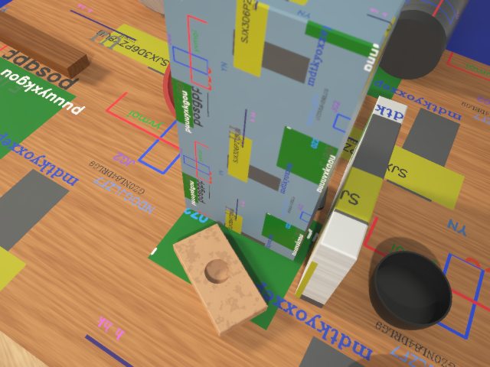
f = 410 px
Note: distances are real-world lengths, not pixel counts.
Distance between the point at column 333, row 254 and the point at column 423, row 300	4in
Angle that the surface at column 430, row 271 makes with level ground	85 degrees
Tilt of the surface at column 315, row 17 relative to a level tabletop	1 degree
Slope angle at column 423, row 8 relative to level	5 degrees
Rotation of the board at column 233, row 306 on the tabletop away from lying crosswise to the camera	60 degrees
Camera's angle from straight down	34 degrees
